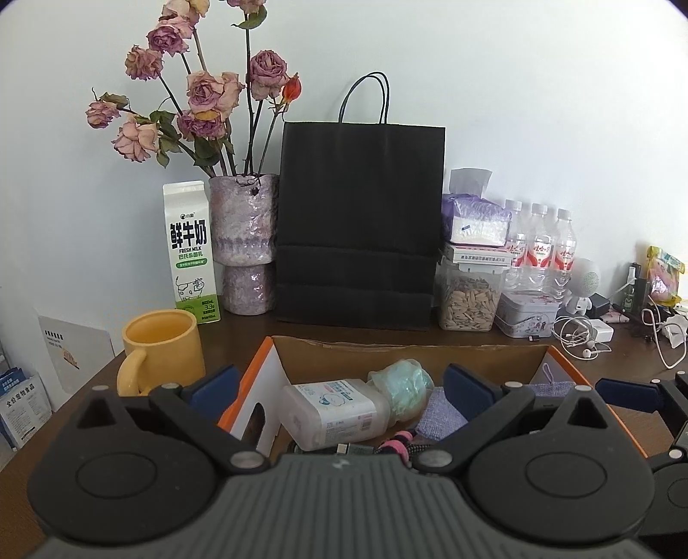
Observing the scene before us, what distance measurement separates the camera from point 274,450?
260mm

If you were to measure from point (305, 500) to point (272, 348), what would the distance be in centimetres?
28.8

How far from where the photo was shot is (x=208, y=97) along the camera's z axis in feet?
1.12

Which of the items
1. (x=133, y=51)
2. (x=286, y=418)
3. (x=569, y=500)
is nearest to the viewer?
(x=569, y=500)

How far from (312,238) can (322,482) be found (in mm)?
462

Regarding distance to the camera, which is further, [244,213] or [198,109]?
[244,213]

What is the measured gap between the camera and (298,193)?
0.48 metres

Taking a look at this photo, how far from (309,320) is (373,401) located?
0.28 m

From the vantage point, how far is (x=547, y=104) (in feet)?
1.56

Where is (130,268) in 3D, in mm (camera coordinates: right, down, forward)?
(-514, -45, 659)

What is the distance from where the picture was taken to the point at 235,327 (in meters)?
0.51

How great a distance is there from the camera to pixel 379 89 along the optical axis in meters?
0.50

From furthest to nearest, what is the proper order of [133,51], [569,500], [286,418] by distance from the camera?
[133,51]
[286,418]
[569,500]

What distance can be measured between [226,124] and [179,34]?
6.23 inches

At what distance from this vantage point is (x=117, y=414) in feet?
0.22

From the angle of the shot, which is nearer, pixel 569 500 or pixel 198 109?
pixel 569 500

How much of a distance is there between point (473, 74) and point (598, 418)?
631 millimetres

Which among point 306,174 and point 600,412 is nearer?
point 600,412

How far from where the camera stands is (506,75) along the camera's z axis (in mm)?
468

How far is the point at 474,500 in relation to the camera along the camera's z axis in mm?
45

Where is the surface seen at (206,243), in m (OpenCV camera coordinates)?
(-0.212, -0.068, 0.471)

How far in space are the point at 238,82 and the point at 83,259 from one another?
678 mm

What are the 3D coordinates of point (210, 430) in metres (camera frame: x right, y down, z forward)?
(-0.032, 0.035, 0.068)
